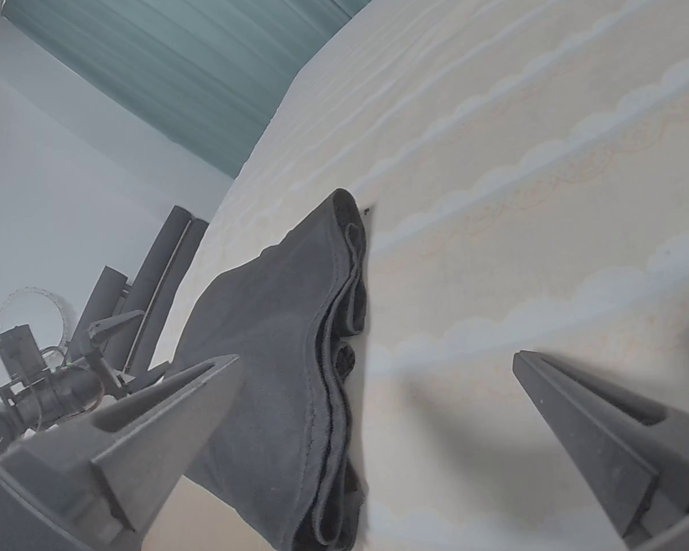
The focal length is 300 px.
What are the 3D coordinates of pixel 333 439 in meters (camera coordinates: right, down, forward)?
(-0.006, 0.080, 0.140)

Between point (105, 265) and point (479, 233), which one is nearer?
point (479, 233)

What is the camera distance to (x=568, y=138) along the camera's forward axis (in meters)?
0.11

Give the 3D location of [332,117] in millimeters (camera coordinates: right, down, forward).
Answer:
(-21, -231, 396)

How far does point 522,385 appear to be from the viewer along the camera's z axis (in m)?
0.09

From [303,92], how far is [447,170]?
764mm

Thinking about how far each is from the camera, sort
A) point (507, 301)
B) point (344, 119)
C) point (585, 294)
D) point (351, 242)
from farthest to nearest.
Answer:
point (344, 119)
point (351, 242)
point (507, 301)
point (585, 294)

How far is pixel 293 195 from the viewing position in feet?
1.18

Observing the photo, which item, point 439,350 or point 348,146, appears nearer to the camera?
point 439,350

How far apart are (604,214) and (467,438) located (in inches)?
3.97

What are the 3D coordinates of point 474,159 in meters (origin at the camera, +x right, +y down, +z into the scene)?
(0.076, -0.065, 0.152)

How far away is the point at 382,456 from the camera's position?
129 mm

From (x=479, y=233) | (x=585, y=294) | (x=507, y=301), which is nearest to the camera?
(x=585, y=294)

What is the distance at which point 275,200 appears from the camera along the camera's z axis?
0.41 m

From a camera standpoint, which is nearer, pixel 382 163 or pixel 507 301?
pixel 507 301

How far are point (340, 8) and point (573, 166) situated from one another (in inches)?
64.48

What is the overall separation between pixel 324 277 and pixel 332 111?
1.085ft

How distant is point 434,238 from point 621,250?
0.09 m

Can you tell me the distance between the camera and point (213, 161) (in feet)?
7.26

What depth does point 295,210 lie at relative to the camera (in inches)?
13.01

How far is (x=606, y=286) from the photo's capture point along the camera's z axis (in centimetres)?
8.2

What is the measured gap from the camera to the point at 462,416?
4.29 inches

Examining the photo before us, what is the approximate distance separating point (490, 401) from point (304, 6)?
175.5 cm
